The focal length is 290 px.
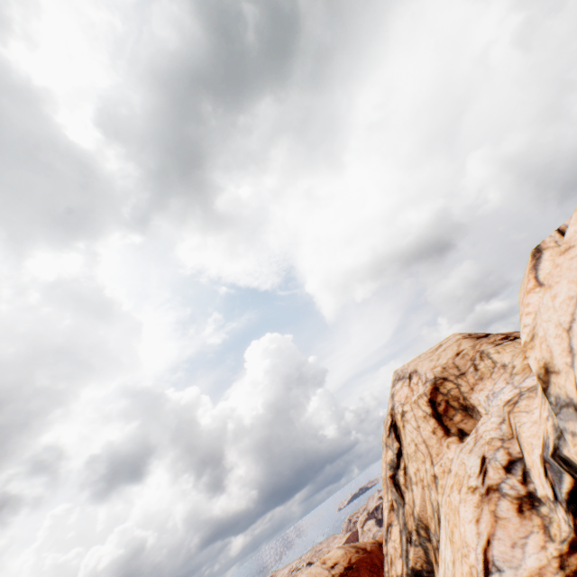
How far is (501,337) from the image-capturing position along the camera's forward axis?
12672 millimetres

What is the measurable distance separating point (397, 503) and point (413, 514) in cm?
171

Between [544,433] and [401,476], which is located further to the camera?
[401,476]

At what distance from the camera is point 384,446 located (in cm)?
1622

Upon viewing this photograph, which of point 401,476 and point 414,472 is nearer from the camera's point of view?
point 414,472

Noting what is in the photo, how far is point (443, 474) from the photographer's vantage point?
1128cm

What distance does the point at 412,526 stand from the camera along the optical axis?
1281cm

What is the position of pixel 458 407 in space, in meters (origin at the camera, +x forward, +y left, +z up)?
(11.97, -7.05, -4.92)

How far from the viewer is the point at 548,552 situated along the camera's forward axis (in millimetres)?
6199

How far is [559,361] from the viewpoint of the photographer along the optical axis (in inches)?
225

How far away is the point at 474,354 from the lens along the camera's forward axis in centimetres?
1230

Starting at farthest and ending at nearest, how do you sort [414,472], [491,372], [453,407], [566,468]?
[414,472] → [453,407] → [491,372] → [566,468]

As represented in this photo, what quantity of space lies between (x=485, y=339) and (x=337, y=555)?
17877mm

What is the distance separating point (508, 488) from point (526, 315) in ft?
16.0

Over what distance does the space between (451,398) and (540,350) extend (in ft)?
23.5

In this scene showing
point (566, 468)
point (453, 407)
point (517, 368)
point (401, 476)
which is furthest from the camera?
point (401, 476)

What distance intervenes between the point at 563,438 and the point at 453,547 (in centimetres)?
620

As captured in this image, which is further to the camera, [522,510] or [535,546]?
[522,510]

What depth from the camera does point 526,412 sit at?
8273mm

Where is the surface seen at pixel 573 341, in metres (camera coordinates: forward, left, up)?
(5.33, -5.27, -0.97)

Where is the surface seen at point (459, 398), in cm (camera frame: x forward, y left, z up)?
(1205, -714, -458)

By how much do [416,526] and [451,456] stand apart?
4353mm

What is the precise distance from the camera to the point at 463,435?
37.7 feet
